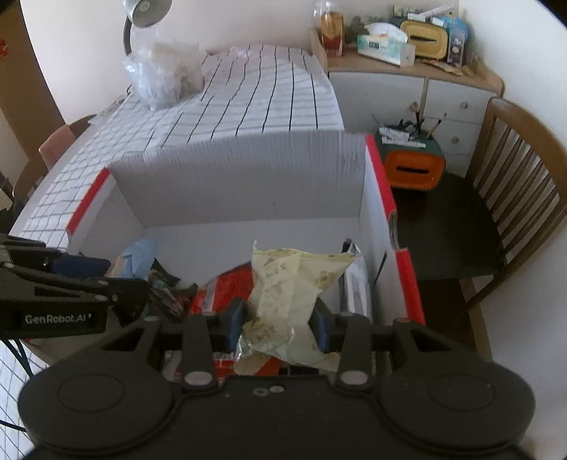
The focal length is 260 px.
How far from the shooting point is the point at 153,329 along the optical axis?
77 millimetres

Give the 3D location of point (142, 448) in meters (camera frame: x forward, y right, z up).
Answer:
(0.033, -0.025, -0.039)

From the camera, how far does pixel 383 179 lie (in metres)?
0.174

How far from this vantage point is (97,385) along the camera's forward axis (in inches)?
1.76

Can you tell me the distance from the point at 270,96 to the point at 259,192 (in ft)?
1.267

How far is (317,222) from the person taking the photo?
0.953 ft

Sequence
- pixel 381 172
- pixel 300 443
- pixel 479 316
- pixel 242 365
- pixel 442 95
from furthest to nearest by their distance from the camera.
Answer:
1. pixel 479 316
2. pixel 442 95
3. pixel 381 172
4. pixel 242 365
5. pixel 300 443

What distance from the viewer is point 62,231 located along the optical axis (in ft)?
1.172

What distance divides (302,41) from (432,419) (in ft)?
3.496

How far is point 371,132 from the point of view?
2.303ft

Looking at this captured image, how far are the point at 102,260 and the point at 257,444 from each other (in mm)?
212

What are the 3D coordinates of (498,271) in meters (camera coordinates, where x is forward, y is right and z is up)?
(0.564, 0.638, -0.087)

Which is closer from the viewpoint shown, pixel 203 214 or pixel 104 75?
pixel 203 214

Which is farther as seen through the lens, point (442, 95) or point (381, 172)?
point (442, 95)

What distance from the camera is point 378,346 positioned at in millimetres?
84

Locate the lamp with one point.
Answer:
(143, 13)

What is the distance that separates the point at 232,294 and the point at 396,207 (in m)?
0.629

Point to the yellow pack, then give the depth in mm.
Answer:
[287,301], 120 mm

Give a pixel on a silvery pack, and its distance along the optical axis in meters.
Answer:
(356, 283), 0.195 meters

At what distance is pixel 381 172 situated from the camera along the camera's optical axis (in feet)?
0.583
